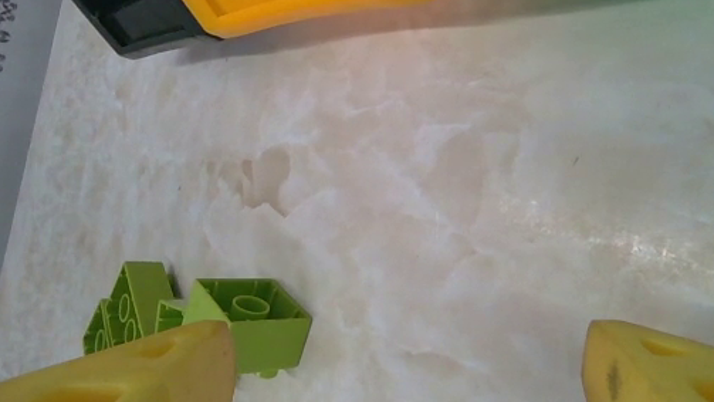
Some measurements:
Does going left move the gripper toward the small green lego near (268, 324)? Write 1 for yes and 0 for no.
1

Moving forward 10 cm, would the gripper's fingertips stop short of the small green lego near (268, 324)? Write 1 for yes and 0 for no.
0

